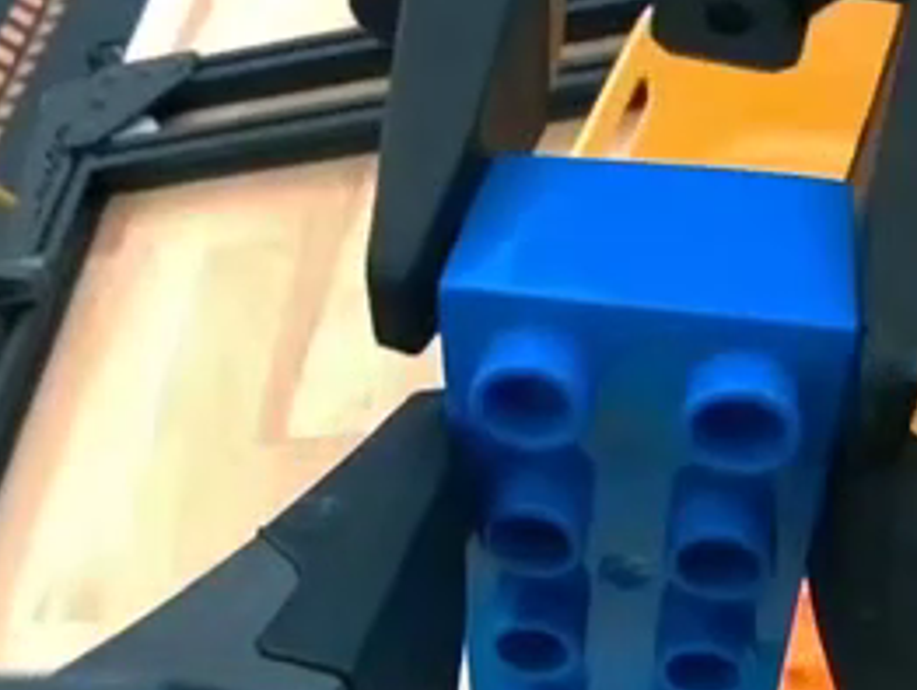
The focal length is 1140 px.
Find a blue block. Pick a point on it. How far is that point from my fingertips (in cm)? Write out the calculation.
Where the fingertips would meet: at (633, 465), depth ≈ 11.0 cm
Blue block: at (621, 485), depth ≈ 9.6 cm
Forward = object depth − fingertip depth = 9.6 − 11.0 = -1.4 cm
Right of the fingertips ≈ -0.2 cm
Down from the fingertips ≈ -0.1 cm
Distance = √(forward² + right² + down²) = √((-1.4)² + (-0.2)² + (-0.1)²) = 1.4 cm
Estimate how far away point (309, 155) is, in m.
0.531
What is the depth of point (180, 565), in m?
0.407
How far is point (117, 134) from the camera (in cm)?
55.3
